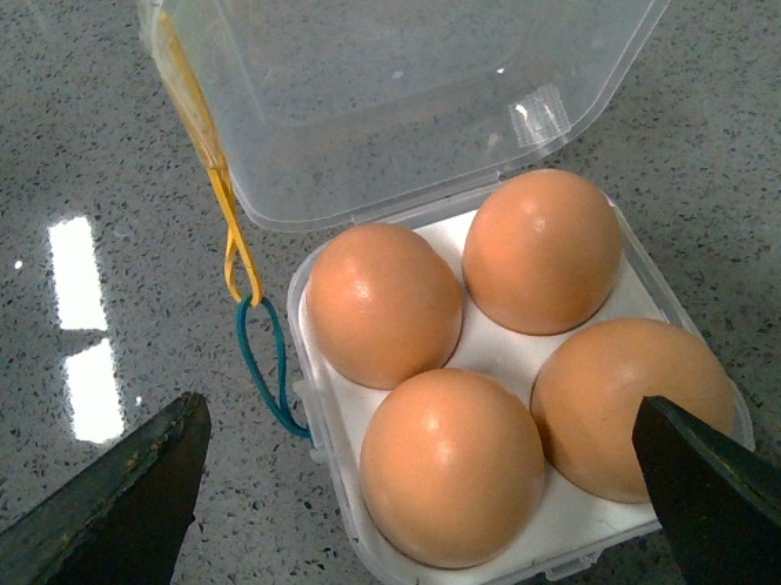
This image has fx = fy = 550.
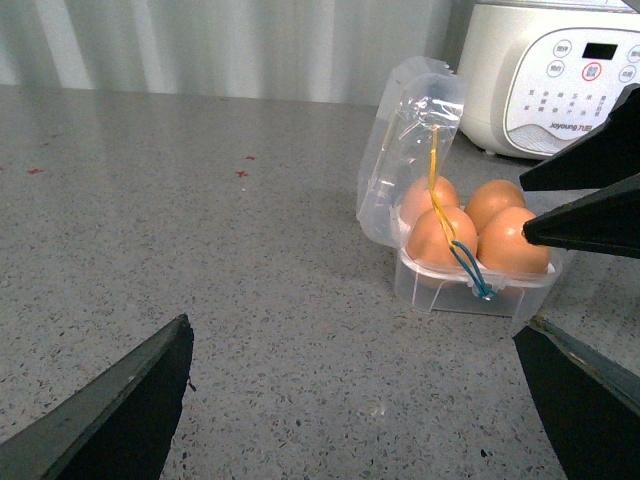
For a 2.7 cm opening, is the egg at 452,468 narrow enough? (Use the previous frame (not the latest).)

no

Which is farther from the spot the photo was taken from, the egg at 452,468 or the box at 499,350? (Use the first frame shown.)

box

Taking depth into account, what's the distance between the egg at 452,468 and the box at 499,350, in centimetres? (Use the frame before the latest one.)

4.5

